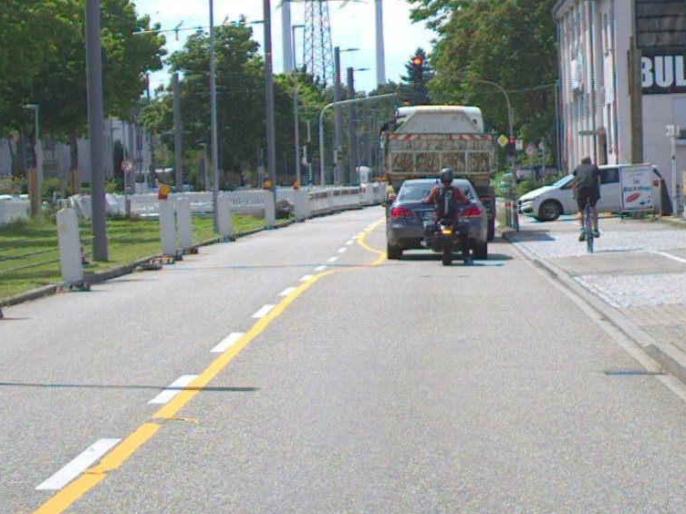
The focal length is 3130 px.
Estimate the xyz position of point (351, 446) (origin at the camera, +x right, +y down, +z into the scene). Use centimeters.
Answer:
(5, 104, 1729)

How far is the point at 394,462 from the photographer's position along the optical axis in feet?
53.2

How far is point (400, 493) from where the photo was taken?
14.6 m

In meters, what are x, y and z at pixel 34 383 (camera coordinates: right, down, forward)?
(-2.28, 0.93, 23.24)

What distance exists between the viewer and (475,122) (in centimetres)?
7555

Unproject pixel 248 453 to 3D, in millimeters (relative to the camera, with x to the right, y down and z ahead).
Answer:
(-503, 1043, 16744)

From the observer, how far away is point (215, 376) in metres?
23.2

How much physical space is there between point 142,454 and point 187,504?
296 centimetres

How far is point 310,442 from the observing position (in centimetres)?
1747

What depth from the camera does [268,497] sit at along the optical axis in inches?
572

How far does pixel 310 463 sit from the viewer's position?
1623 centimetres

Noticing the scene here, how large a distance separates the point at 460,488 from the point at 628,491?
81 centimetres

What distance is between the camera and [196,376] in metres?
23.4

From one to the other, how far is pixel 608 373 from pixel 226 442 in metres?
6.62

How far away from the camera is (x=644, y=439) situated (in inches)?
699
